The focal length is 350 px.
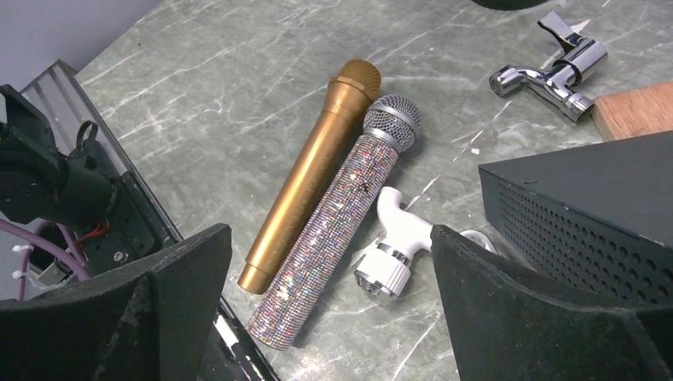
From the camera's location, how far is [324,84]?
0.379 meters

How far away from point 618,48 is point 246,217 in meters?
0.382

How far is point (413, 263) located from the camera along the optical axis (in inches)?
11.14

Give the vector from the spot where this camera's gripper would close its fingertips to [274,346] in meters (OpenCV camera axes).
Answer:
(-0.046, 0.100, 0.109)

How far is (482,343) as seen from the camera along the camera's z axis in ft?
0.307

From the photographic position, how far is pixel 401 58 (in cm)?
36.6

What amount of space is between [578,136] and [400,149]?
0.494ft

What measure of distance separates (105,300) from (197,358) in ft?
0.181

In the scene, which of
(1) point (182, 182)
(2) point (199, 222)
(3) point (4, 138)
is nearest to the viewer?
(3) point (4, 138)

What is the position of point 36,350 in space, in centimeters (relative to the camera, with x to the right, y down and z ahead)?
(-5.1, 2.7, 5.7)

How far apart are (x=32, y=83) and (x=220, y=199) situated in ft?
1.374

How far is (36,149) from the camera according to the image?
277 mm

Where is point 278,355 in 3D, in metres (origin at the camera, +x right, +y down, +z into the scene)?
(-0.053, 0.139, 0.285)

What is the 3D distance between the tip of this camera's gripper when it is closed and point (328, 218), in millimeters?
127

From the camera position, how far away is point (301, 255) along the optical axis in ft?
0.891

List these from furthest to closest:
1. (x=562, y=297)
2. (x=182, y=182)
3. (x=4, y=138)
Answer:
(x=182, y=182)
(x=4, y=138)
(x=562, y=297)

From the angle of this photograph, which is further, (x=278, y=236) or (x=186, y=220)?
(x=186, y=220)

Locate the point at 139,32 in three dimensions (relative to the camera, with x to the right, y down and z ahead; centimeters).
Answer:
(-30.3, -23.2, 50.7)

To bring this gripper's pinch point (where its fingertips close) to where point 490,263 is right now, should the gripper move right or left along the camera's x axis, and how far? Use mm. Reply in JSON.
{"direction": "right", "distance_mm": 47}

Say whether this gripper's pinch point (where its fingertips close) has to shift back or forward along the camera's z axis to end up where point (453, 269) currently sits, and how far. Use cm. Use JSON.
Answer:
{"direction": "back", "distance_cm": 3.0}

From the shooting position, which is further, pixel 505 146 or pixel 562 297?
pixel 505 146

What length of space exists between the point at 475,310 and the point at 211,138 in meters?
0.360

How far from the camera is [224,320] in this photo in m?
0.308

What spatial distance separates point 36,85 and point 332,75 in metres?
0.474

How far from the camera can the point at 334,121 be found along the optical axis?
0.313 metres

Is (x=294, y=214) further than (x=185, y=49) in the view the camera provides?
No

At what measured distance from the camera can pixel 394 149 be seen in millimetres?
291
